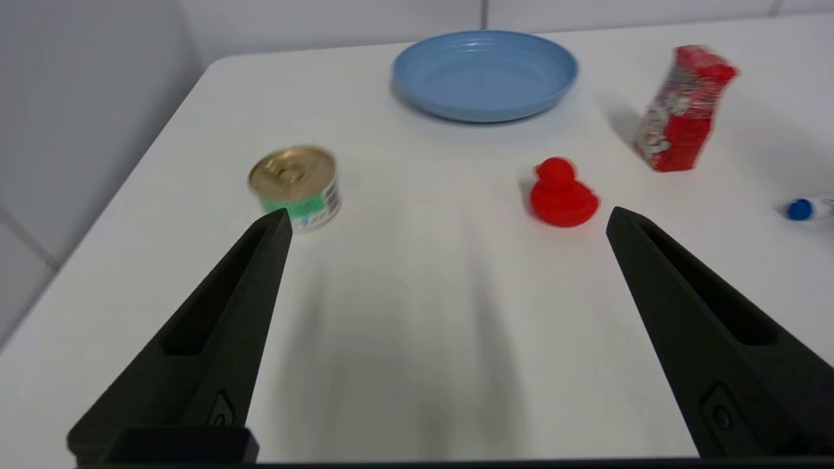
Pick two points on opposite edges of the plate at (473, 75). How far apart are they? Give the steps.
True size ≈ 19.5 cm
Edges: (393, 76), (576, 76)
Apparent size = 576 - 393 = 183 px
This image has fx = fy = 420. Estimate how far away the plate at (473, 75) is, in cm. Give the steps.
Depth = focal length · true size / apparent size = 420 · 19.5 / 183 = 44.8 cm
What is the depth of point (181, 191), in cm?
37.0
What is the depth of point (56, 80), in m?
0.35
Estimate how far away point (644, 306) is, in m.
0.10
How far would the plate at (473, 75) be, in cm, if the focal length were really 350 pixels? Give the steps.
Depth = focal length · true size / apparent size = 350 · 19.5 / 183 = 37.3 cm
